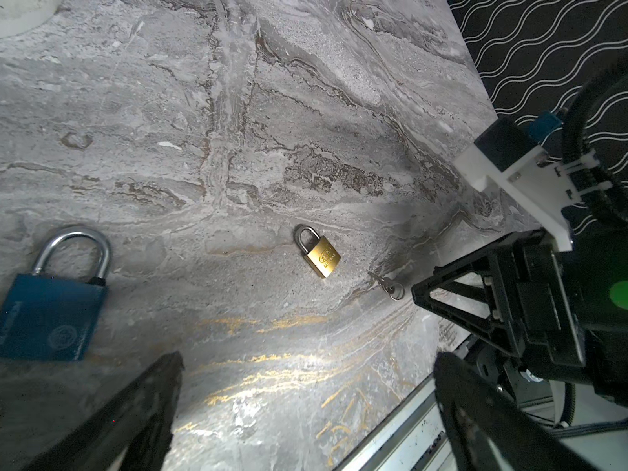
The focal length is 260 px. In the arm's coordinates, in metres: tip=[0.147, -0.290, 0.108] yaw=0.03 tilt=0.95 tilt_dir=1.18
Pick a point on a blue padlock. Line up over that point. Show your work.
Blue padlock: at (44, 310)
Going straight down, the gripper lands at: (232, 354)
Error right in the image ≈ -0.096 m
Error up in the image ≈ 0.023 m
Image right, in the arm's axes = (cos(yaw), sin(yaw)) = (cos(0.03), sin(0.03)) = (1.000, 0.030)
Image up, in the arm's axes = (-sin(yaw), cos(yaw)) = (-0.030, 1.000)
Move = error right × image right + error up × image up = -0.096 × (1.000, 0.030) + 0.023 × (-0.030, 1.000) = (-0.097, 0.020) m
New position = tip + move = (0.147, -0.290) + (-0.097, 0.020) = (0.050, -0.270) m
Distance to move = √((-0.097)² + 0.020²) = 0.099 m
Already lined up (within 0.02 m)? 0.099 ≥ 0.02, so no
